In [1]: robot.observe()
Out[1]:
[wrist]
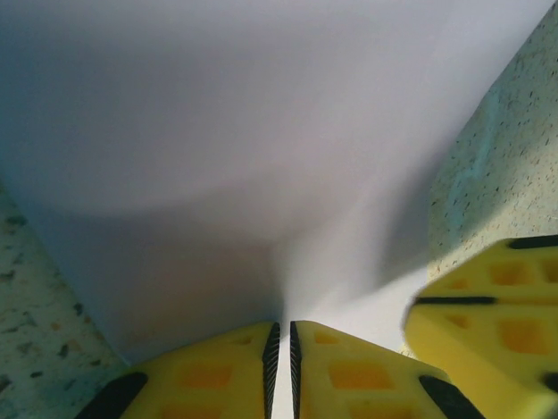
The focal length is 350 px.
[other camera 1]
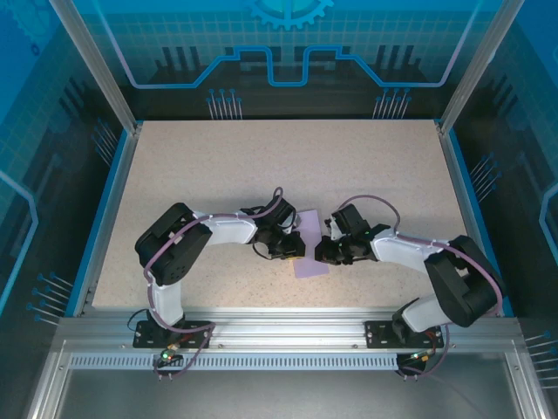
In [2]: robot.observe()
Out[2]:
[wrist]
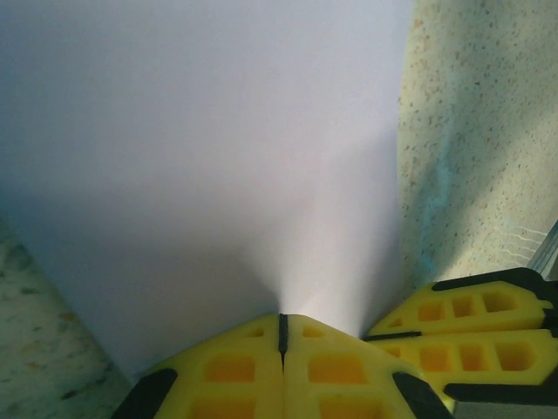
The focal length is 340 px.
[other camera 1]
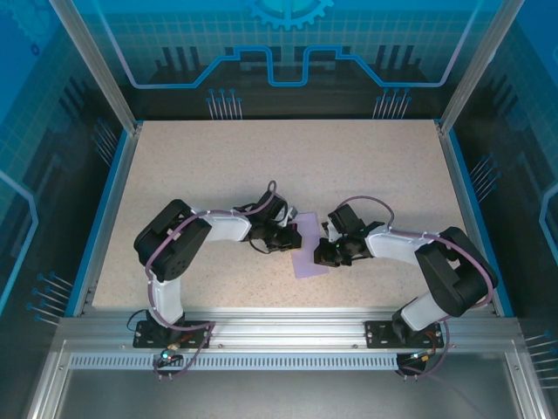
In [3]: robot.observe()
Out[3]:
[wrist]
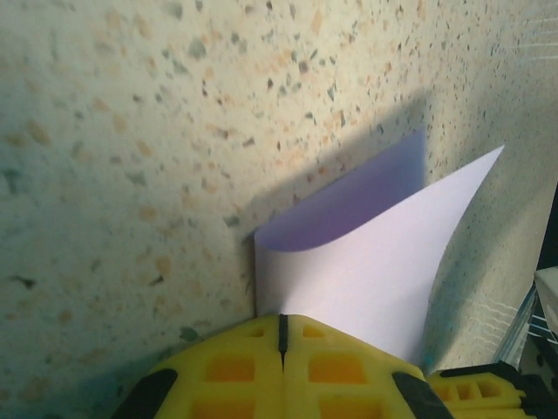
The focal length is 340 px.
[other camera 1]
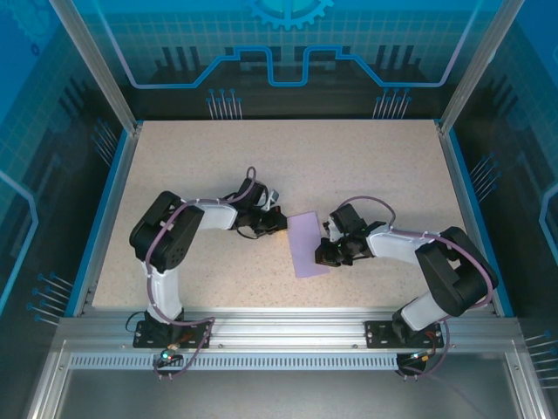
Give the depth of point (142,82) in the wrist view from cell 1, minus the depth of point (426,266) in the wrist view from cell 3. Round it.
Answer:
-4 in.
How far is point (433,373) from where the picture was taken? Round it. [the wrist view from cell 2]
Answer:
4 in.
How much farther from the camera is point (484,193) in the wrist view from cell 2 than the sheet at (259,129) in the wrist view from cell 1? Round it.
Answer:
5 in.
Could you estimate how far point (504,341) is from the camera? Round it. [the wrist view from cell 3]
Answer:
17 in.
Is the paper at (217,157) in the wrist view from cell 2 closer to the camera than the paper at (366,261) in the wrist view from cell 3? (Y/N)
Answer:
Y.
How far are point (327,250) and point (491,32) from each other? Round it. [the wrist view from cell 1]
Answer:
3 in.
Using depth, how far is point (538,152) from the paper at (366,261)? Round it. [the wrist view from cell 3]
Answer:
12 in.
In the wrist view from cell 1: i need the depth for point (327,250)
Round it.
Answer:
4 in.
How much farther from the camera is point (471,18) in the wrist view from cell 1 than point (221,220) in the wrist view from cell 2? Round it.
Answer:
1 in.
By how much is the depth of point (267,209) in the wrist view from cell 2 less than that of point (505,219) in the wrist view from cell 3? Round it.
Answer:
8 in.
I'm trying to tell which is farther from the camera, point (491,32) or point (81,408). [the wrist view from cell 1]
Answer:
Point (491,32).
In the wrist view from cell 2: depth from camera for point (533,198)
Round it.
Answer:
11 in.
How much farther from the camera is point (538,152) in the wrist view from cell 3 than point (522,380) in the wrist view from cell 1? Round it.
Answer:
10 in.
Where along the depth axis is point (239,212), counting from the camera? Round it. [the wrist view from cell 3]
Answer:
3 in.
